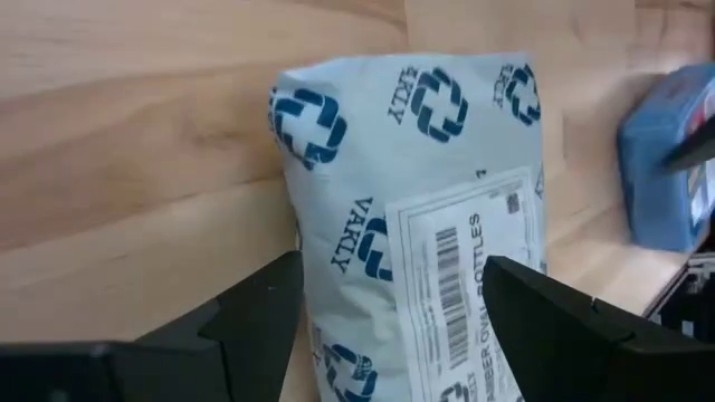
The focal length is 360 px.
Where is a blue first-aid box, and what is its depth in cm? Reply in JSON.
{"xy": [668, 197], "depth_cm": 33.4}
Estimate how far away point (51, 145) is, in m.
0.110
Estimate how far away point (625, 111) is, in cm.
36.5
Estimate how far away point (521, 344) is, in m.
0.085
